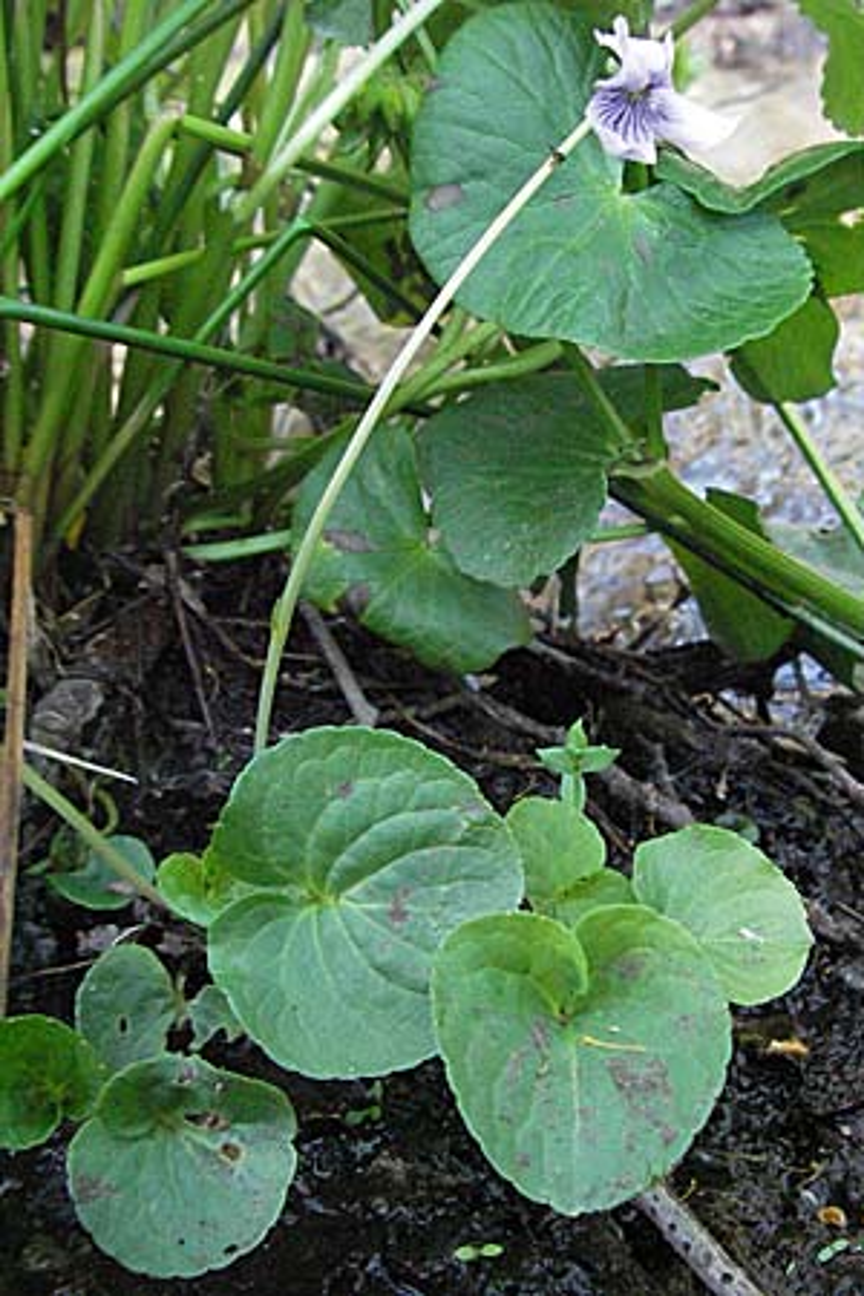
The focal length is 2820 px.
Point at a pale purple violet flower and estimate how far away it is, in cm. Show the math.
Pixel: (646, 102)
Edges: (594, 33), (686, 151)
Span in pixels = √((686 − 594)² + (151 − 33)²) = 150 px
True span ≈ 1.8 cm
Distance = focal length × true span ÷ span in pixels = 2820 × 1.8 ÷ 150 = 33.8 cm
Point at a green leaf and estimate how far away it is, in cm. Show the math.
Pixel: (349, 894)
Edges: (303, 1072), (396, 735)
Span in pixels = √((396 − 303)² + (1072 − 735)²) = 350 px
True span ≈ 3.8 cm
Distance = focal length × true span ÷ span in pixels = 2820 × 3.8 ÷ 350 = 30.6 cm
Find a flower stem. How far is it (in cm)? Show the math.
Pixel: (378, 410)
Edges: (257, 750), (580, 122)
Span in pixels = √((580 − 257)² + (750 − 122)²) = 706 px
True span ≈ 8.7 cm
Distance = focal length × true span ÷ span in pixels = 2820 × 8.7 ÷ 706 = 34.8 cm
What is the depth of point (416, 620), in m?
0.387
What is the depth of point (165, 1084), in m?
0.316
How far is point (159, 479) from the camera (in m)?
0.432
